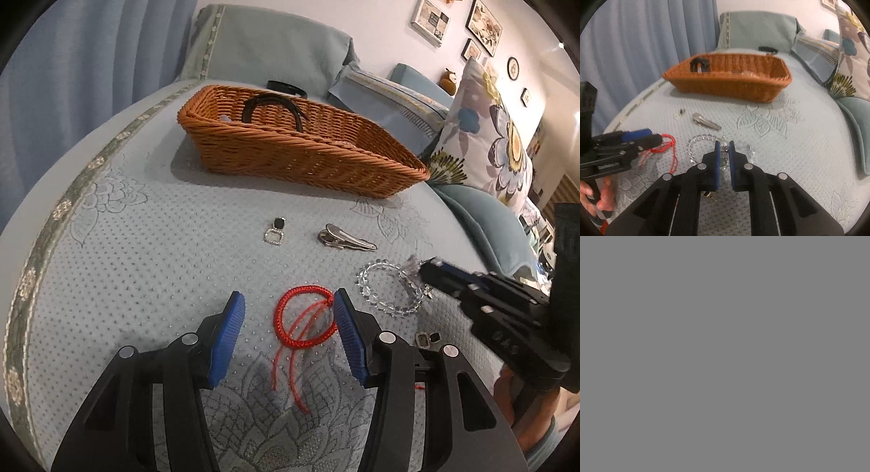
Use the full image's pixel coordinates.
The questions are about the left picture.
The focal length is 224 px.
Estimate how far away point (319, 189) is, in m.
0.237
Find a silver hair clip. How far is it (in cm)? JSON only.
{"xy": [344, 238], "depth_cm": 18.2}
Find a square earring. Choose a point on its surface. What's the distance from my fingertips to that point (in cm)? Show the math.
Where the fingertips would meet: pixel (289, 298), depth ≈ 13.1 cm
Square earring: pixel (275, 232), depth ≈ 17.6 cm
Ahead = object depth - fingertip depth = 17.6 - 13.1 = 4.5 cm
Right of the fingertips ≈ -1.1 cm
Down from the fingertips ≈ -4.1 cm
Straight-line distance = √(ahead² + right² + down²) = √(4.5² + (-1.1)² + (-4.1)²) = 6.2 cm
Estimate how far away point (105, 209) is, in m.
0.143
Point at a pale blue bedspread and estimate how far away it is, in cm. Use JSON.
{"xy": [145, 254], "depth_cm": 12.9}
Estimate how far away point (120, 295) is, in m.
0.105
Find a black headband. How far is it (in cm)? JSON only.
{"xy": [272, 99], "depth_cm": 19.0}
